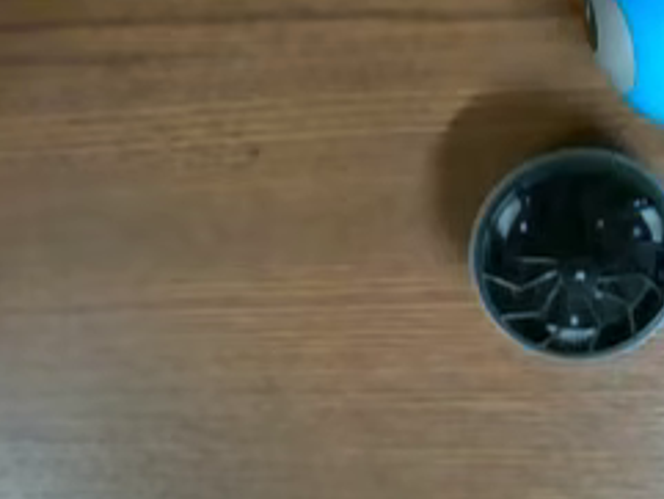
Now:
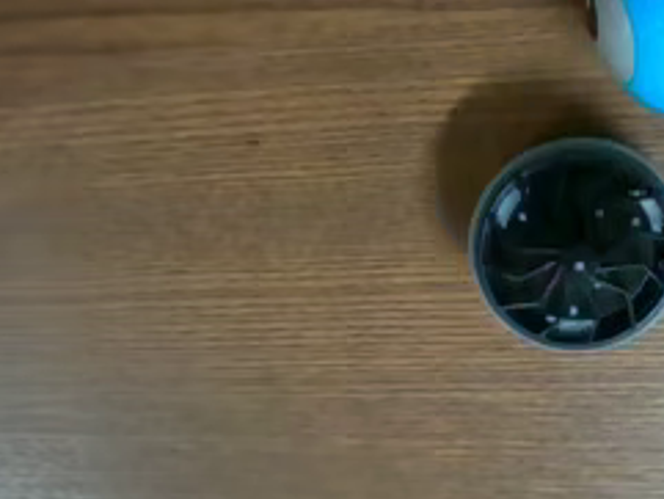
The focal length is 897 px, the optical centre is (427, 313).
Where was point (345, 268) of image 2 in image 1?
[346, 278]
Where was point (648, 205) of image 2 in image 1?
[649, 215]
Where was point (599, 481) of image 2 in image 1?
[600, 489]
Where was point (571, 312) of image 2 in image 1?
[572, 322]
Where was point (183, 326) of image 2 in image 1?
[184, 336]
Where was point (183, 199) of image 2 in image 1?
[184, 209]
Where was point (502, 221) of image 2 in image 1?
[503, 231]
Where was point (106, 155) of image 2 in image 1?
[107, 165]
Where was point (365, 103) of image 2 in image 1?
[365, 113]
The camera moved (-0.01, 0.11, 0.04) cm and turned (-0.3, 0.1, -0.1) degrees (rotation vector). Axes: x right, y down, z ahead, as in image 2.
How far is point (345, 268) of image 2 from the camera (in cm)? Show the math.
In image 1: (346, 278)
Lens distortion: small
With the camera's turn undone = (346, 278) rotated by (0.3, -0.1, 0.1) degrees = (344, 273)
Parallax in y = 273 - 268 = 5 px, too small to triangulate
Depth by eye ≈ 24.8 cm
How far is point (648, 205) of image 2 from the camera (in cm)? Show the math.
In image 1: (649, 215)
Lens distortion: small
With the camera's turn undone = (649, 215) rotated by (0.3, -0.1, 0.1) degrees = (648, 211)
Parallax in y = 211 - 205 = 6 px, too small to triangulate
Depth by eye ≈ 20.9 cm
